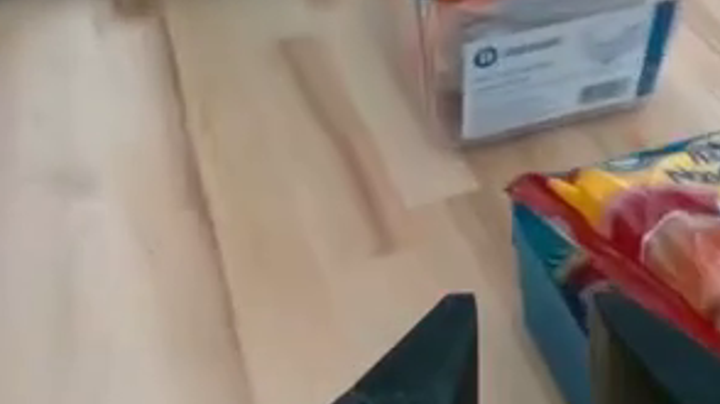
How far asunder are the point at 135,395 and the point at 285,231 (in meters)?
0.103

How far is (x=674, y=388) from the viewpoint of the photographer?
0.243ft

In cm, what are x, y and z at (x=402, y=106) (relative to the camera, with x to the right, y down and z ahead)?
(2.7, -5.6, 46.4)

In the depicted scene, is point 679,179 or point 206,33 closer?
point 679,179

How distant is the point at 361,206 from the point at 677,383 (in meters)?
0.334

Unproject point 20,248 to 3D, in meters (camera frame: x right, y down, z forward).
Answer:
(-0.160, 0.022, 0.407)

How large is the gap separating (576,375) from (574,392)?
0.041 feet

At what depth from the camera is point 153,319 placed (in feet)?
1.206

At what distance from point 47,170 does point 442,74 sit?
0.217 metres

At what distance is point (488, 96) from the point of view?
405mm

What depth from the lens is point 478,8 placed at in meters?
0.360

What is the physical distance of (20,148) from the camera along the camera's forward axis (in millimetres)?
464

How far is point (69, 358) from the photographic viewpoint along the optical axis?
1.170 feet

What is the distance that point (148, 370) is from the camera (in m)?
0.348

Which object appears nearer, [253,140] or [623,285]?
[623,285]

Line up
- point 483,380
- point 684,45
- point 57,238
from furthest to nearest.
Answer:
point 684,45 > point 57,238 > point 483,380

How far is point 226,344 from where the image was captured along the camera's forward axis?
0.355 metres

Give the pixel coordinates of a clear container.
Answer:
(562, 35)
